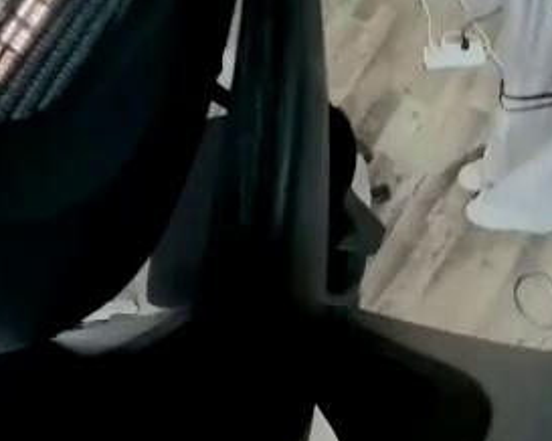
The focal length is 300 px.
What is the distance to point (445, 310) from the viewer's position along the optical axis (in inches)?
35.85

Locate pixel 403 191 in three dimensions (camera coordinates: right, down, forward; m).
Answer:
(0.433, -0.090, 1.002)

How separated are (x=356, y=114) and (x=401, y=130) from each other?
7.04 inches

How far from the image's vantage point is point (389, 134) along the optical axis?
40.78 inches

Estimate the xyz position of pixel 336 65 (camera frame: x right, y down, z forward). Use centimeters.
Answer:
(26.2, -63.2, 114.7)

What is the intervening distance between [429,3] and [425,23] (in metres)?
0.114

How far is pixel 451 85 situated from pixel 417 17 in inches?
13.95

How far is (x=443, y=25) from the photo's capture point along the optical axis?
38.46 inches

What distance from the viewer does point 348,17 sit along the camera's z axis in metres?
1.146

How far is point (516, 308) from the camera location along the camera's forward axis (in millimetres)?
825

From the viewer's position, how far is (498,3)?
88.7 cm

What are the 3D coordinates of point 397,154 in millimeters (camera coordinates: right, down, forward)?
(428, -219, 1019)

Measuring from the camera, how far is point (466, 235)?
2.982 ft

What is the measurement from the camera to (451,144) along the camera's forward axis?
949mm

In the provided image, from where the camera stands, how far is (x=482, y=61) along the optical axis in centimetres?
90.8
